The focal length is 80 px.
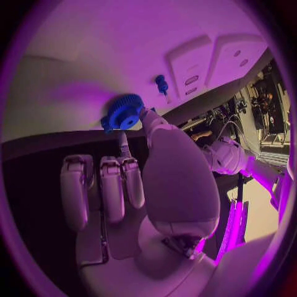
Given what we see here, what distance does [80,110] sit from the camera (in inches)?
3.31

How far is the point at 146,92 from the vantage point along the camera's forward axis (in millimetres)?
117

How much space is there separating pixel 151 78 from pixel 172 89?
0.178ft

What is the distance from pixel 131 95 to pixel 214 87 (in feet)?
0.708

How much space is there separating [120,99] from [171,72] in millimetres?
74

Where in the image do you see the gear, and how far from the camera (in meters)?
[124,112], 0.113 meters

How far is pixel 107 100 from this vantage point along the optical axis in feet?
0.320

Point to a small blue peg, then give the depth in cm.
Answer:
(161, 82), 9.4 cm

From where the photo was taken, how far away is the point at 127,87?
0.092 meters

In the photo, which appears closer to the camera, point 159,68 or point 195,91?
point 159,68

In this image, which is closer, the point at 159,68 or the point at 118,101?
the point at 159,68

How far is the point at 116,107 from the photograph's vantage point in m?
0.104

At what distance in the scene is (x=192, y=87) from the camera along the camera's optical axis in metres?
0.125

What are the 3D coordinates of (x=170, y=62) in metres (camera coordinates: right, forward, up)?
(0.025, 0.068, 0.072)

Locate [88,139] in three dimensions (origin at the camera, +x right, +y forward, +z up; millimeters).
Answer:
(-161, 201, 20)

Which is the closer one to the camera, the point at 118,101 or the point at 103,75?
the point at 103,75

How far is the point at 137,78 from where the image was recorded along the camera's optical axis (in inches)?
3.35

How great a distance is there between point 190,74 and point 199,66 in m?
0.017

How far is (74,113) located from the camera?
0.267 ft
